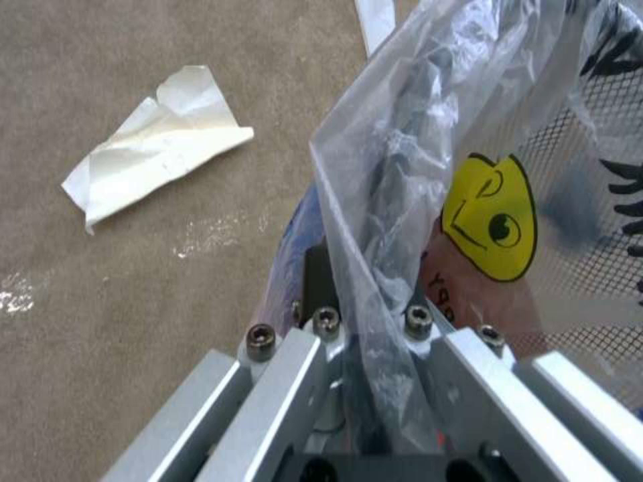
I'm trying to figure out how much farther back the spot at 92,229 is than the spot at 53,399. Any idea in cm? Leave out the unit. 7.5
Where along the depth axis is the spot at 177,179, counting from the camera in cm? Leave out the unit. 50.0
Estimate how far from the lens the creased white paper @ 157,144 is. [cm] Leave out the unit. 46.7
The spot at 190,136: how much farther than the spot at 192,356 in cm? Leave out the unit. 6.8
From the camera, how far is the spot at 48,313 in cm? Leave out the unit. 39.3
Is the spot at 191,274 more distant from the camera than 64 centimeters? No.
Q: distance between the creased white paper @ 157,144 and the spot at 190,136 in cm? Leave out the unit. 4.6
